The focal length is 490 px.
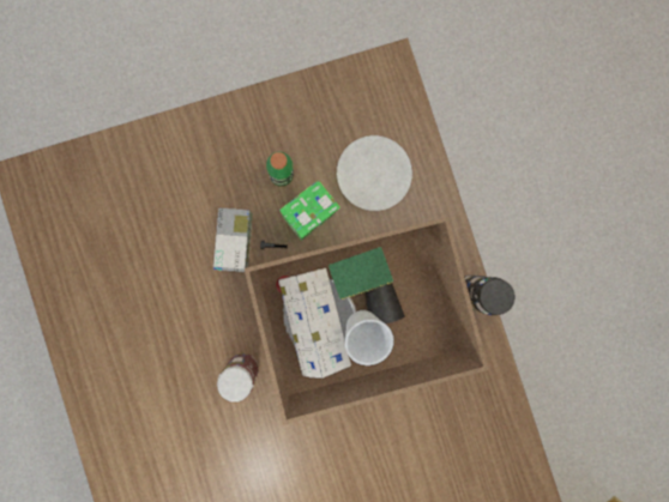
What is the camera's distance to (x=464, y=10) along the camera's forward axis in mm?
1838

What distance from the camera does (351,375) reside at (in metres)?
1.10

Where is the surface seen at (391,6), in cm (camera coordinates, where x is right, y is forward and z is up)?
(21.0, 181.9, 90.5)

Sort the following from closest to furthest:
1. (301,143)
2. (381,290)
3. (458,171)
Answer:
(381,290) < (301,143) < (458,171)

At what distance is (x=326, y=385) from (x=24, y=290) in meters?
1.25

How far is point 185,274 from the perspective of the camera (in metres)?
1.08

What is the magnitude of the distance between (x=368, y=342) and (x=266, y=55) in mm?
1245

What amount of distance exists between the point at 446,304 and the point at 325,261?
0.28 m

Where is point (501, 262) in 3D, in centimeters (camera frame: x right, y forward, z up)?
(61.0, 183.0, -4.3)

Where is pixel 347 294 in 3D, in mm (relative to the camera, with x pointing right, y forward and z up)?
(24, 953, -83)

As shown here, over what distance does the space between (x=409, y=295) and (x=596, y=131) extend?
123.0cm

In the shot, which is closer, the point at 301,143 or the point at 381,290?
the point at 381,290

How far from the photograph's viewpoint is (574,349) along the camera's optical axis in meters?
1.84

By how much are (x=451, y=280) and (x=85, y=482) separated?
59.25 inches

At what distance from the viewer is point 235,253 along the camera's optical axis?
39.97 inches

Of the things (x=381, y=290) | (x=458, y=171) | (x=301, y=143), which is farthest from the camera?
(x=458, y=171)

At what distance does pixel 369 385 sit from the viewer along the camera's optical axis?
101.6 cm

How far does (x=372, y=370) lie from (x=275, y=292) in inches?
10.84

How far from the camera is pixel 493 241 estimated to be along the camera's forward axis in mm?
1830

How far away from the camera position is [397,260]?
1113mm

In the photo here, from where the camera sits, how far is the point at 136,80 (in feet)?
5.74

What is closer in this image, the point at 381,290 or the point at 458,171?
the point at 381,290
